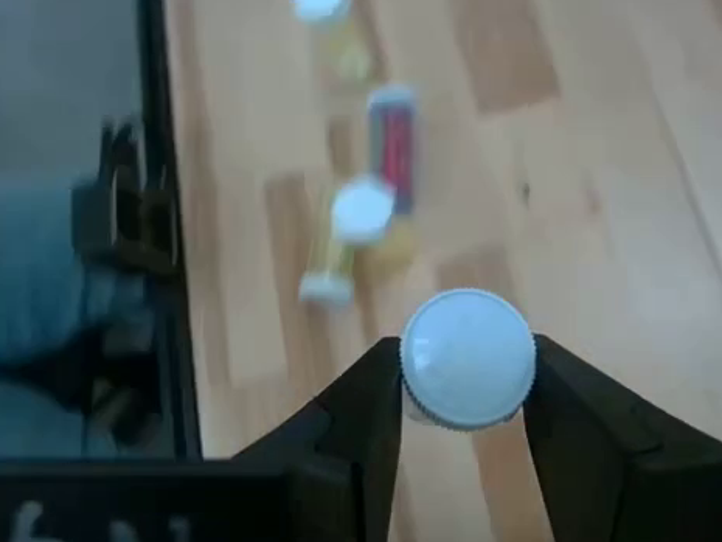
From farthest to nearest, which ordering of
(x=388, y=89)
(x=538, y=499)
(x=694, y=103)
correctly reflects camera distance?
(x=388, y=89), (x=694, y=103), (x=538, y=499)

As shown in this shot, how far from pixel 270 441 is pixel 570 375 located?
4.9 centimetres

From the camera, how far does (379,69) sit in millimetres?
301

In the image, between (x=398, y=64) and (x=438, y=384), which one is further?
(x=398, y=64)

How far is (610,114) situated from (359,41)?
0.154 meters

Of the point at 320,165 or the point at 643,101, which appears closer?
the point at 643,101

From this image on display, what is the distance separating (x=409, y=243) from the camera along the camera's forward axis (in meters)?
0.269

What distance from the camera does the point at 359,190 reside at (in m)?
0.216

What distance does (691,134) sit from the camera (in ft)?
0.778

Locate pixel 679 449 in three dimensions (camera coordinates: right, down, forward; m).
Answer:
(0.038, 0.022, 0.057)

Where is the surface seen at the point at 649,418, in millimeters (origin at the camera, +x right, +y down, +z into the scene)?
(40, 20, 66)

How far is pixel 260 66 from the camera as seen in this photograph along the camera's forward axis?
0.328 metres

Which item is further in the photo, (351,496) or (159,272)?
(159,272)

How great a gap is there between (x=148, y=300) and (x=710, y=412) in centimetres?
29.6

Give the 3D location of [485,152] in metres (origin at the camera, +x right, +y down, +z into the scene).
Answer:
(0.067, -0.064, 0.268)

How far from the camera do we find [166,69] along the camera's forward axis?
1.149 ft

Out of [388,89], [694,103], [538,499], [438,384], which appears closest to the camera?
[438,384]

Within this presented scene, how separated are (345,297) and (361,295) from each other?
12mm

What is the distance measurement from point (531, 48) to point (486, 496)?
235 mm

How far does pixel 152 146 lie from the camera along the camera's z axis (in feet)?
1.092

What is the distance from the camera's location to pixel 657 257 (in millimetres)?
229

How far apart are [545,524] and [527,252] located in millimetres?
126

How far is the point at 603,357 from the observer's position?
0.226 m
